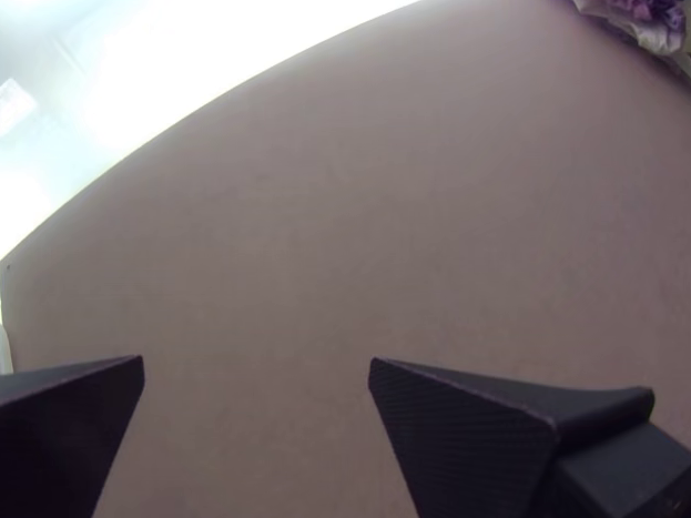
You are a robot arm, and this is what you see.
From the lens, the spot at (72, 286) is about 33 centimeters away.
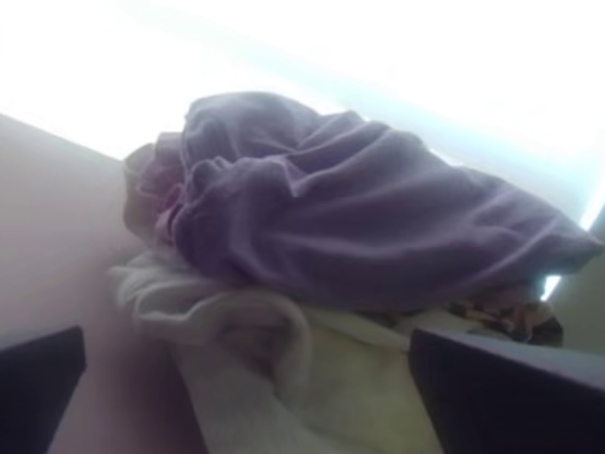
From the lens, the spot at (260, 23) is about 62 centimeters away.
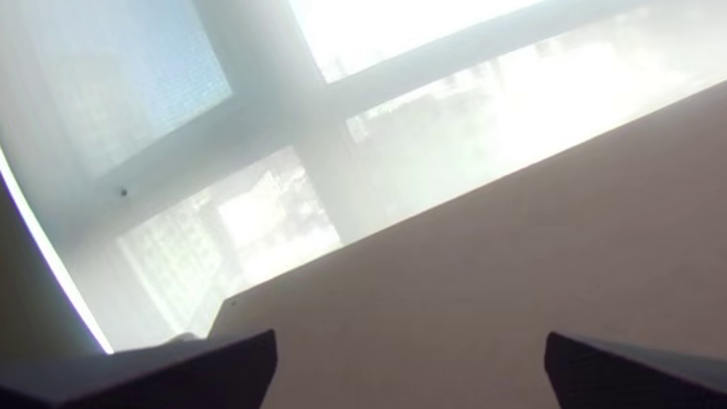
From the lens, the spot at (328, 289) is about 45 centimeters away.
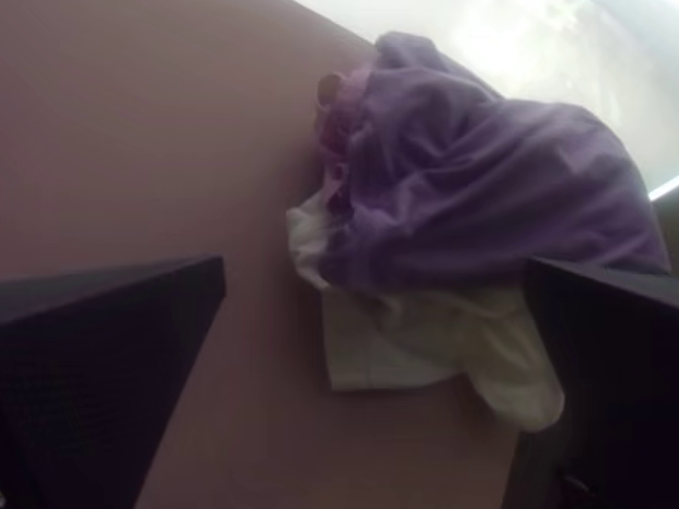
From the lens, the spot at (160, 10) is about 45 centimeters away.
